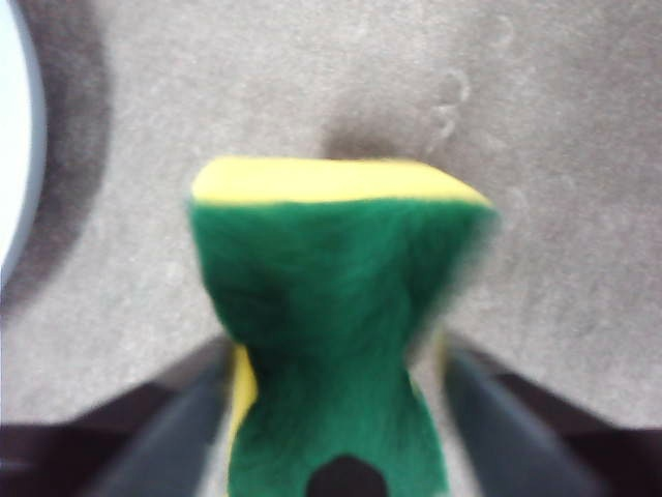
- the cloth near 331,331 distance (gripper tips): 0.3 inches
